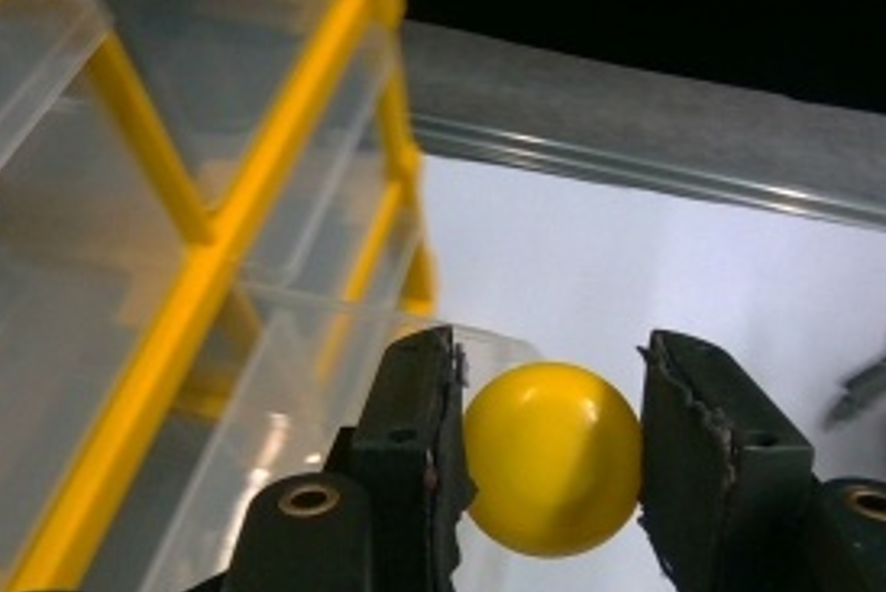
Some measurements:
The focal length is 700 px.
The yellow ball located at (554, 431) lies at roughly 89 millimeters from the camera.
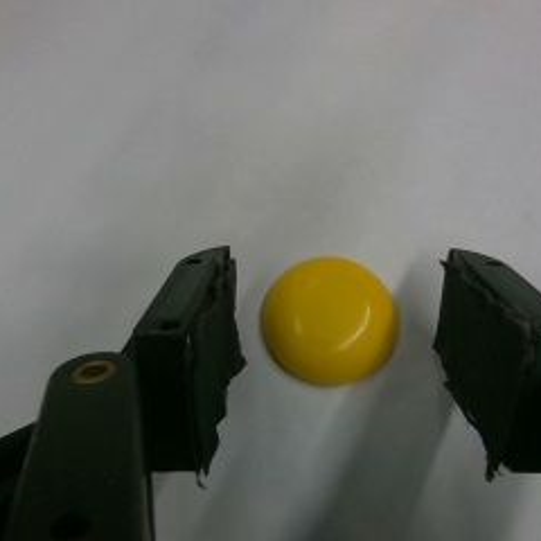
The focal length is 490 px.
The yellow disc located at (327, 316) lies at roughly 106 millimeters from the camera.
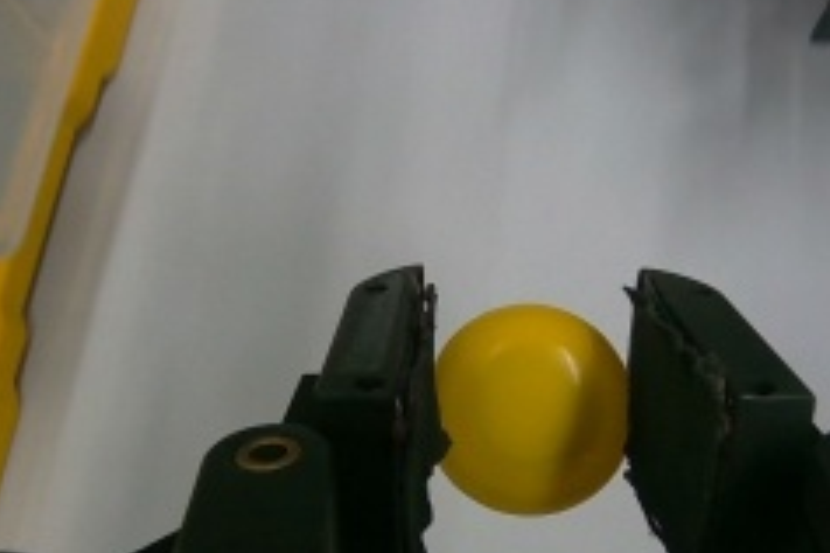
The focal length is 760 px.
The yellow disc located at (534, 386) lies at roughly 89 millimeters from the camera.
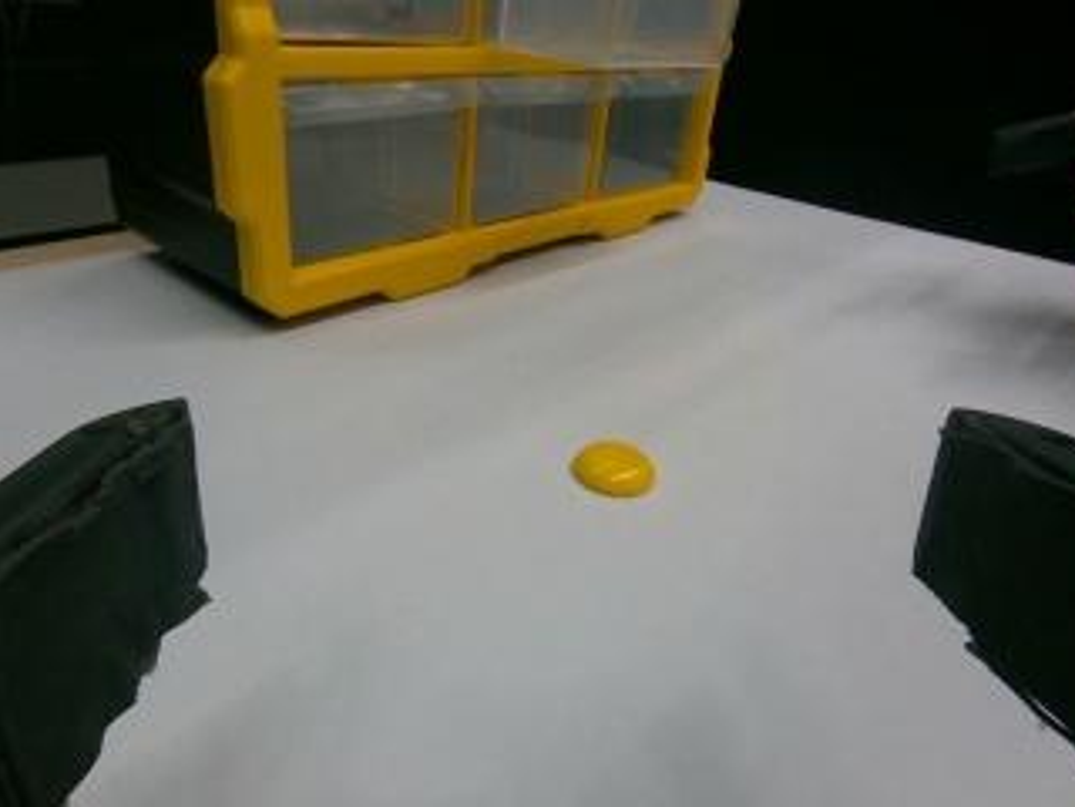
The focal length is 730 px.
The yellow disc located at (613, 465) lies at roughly 256 millimeters from the camera.
